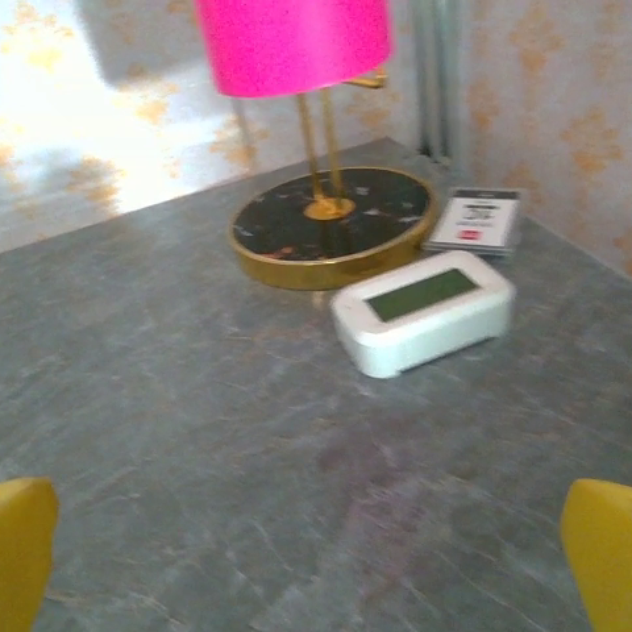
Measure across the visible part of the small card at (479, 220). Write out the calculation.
Real span ~ 4.9 cm
Opposite edges: (441, 216), (515, 224)
Apparent span = sqrt((515 - 441)**2 + (224 - 216)**2) = 74 px
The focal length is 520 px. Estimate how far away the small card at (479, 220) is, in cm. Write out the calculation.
Distance = focal length * real span / apparent span = 520 * 4.9 / 74 = 34.4 cm
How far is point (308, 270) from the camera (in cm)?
33.0
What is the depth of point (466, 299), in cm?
26.2
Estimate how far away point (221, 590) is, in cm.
19.1
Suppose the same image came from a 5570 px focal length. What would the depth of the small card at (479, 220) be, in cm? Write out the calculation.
Distance = focal length * real span / apparent span = 5570 * 4.9 / 74 = 368.8 cm
